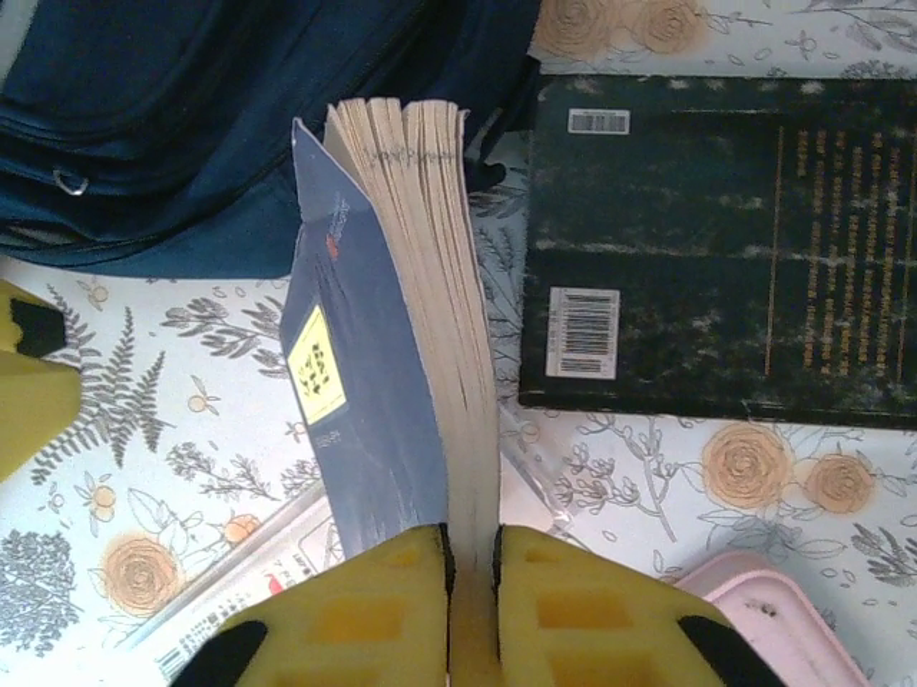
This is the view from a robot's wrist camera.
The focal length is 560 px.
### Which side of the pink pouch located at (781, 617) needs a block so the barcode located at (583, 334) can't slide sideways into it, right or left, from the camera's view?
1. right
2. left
2.

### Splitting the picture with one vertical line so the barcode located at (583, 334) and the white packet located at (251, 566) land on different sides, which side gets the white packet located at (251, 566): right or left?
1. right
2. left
2.

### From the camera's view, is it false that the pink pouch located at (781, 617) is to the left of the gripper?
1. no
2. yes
2.

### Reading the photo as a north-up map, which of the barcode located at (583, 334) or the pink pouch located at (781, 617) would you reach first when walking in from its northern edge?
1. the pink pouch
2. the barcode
2.

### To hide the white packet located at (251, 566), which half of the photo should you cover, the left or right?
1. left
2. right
1.

